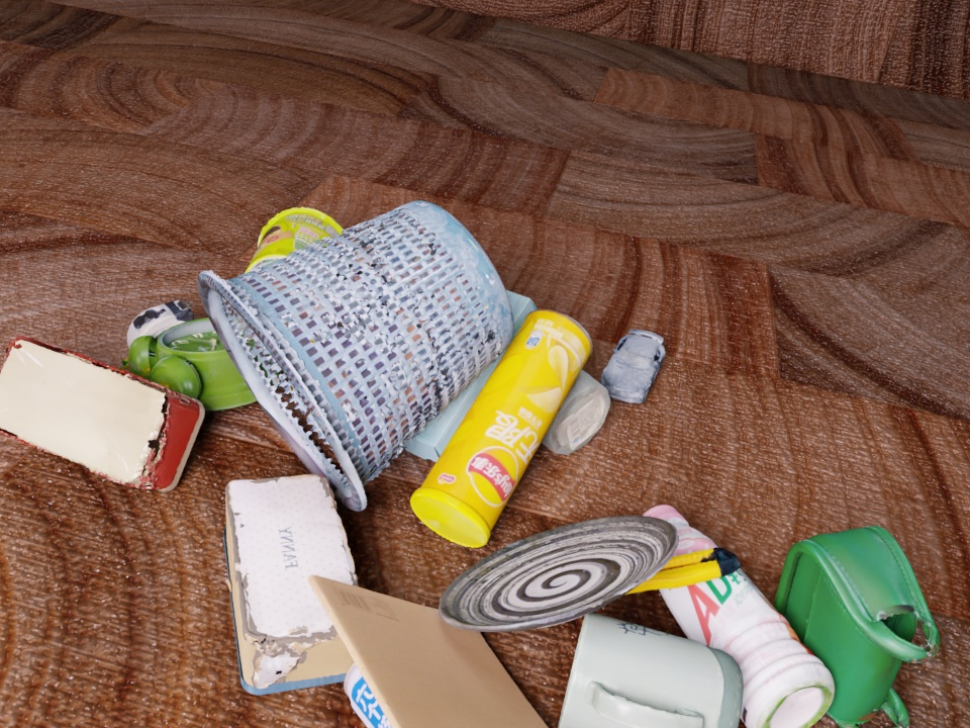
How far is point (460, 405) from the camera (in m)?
0.844
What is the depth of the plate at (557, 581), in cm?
66.3
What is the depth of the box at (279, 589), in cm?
68.7
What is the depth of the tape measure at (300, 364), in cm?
91.9
